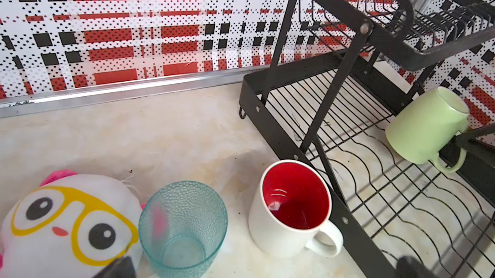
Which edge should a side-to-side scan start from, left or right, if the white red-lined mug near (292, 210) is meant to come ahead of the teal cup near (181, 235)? Right
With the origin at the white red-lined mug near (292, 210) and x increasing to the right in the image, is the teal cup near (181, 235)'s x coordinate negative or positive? Negative
